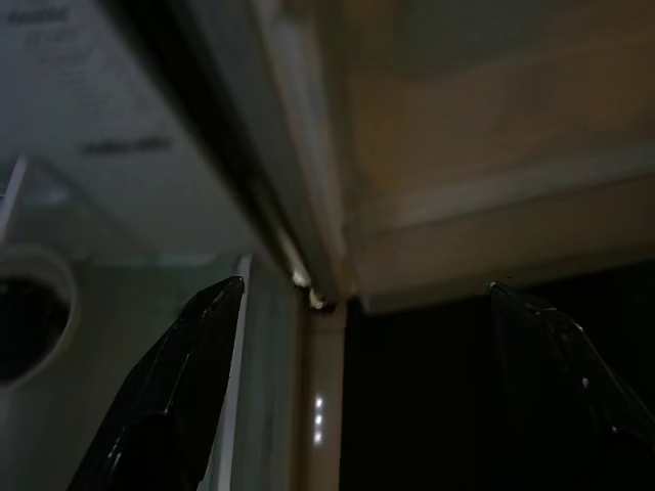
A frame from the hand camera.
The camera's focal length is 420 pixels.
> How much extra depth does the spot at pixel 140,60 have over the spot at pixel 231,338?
approx. 3.6 in
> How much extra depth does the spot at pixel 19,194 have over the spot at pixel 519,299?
approx. 6.0 in
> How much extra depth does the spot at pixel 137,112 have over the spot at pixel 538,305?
approx. 5.2 in
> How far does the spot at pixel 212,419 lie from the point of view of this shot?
approx. 3.4 in
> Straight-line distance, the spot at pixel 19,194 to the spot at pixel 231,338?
approx. 8.8 in
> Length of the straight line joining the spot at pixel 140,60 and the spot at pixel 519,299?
approx. 7.5 in
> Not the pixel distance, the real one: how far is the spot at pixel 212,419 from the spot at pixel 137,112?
approx. 7.4 in
